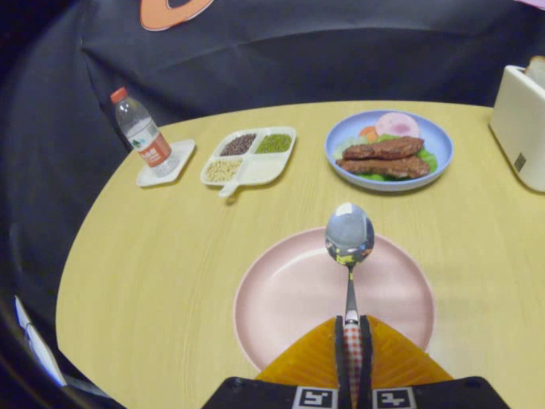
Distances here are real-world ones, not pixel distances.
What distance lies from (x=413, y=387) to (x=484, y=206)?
325mm

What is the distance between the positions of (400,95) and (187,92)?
0.64 metres

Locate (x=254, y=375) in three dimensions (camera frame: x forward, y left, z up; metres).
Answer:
(0.211, 0.039, -0.197)

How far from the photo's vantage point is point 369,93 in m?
0.60

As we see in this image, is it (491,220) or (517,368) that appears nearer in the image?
(517,368)

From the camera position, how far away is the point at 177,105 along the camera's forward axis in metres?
0.75

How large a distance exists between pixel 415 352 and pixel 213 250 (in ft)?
0.96

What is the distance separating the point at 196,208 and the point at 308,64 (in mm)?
492

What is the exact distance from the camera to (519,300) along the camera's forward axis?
0.16 meters

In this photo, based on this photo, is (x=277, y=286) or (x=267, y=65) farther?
(x=267, y=65)

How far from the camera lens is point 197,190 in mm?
442

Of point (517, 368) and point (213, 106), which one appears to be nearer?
point (517, 368)

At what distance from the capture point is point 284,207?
35.6cm

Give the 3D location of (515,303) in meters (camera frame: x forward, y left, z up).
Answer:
(0.160, -0.246, -0.127)

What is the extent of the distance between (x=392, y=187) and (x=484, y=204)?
140 millimetres

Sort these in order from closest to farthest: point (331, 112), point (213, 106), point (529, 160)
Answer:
point (529, 160)
point (331, 112)
point (213, 106)

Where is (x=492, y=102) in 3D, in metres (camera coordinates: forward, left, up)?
(0.478, -0.591, 0.361)

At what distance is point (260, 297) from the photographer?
0.27 metres

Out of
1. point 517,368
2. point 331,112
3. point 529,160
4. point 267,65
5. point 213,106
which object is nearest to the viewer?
point 517,368

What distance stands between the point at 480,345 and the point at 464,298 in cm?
6.5

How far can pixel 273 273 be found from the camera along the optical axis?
0.924 feet

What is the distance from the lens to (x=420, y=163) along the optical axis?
0.972 feet

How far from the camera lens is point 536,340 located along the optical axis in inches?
4.59
